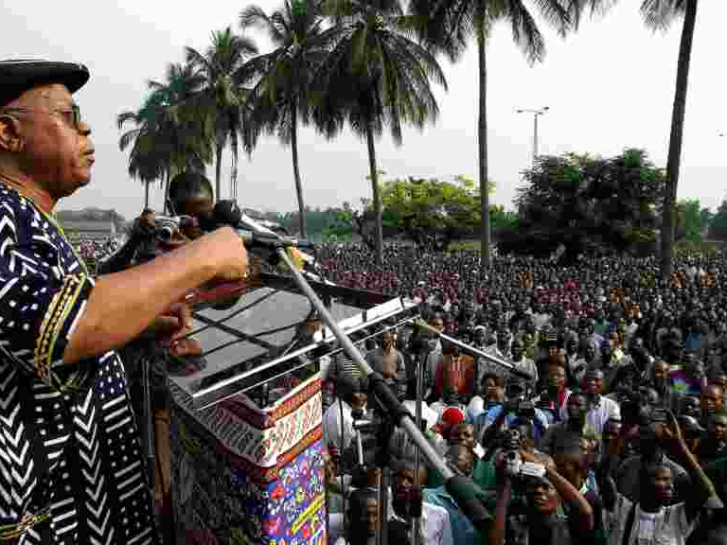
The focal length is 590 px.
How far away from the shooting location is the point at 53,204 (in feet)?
4.15

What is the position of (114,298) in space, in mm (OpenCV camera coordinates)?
(-408, 43, 980)

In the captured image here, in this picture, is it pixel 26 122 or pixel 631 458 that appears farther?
pixel 631 458

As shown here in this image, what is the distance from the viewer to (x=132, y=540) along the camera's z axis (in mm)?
1326

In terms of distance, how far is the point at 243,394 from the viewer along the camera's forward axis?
4.21 ft

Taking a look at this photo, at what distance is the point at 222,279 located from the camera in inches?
44.9

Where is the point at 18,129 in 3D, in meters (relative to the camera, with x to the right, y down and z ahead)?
(-0.68, -0.28, 1.18)

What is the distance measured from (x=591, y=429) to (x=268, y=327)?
4373mm

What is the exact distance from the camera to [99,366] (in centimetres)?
125

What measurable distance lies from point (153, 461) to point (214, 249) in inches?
31.8

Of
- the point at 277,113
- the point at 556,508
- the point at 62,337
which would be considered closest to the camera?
the point at 62,337

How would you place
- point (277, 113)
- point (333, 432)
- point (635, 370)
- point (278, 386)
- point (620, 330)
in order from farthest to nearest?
point (277, 113), point (620, 330), point (635, 370), point (333, 432), point (278, 386)

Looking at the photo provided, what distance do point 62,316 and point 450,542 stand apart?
3380 mm

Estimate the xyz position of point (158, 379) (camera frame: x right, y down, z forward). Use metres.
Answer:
(-0.54, 0.28, 1.57)

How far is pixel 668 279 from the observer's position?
615 inches

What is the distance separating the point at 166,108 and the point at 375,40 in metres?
23.6

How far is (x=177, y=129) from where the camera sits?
39705 mm

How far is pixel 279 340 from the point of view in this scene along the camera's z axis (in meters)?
1.29

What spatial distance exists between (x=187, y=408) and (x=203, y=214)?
0.53 metres

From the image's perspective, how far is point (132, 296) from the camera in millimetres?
989

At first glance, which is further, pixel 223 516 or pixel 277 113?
pixel 277 113

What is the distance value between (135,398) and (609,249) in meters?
30.5
